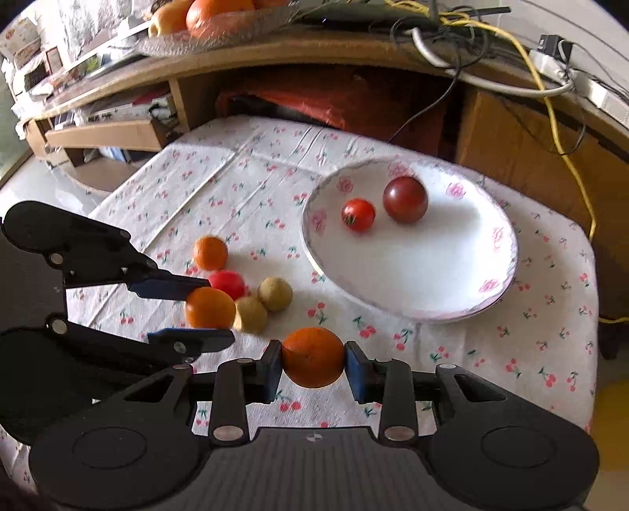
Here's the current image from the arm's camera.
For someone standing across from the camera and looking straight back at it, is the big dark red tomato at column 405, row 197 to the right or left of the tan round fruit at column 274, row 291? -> Left
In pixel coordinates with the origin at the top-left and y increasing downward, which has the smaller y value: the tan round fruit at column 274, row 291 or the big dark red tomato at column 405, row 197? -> The big dark red tomato
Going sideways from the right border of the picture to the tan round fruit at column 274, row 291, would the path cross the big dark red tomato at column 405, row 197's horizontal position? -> Yes
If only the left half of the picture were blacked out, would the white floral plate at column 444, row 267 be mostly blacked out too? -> No
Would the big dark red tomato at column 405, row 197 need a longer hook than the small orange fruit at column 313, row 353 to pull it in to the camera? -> Yes
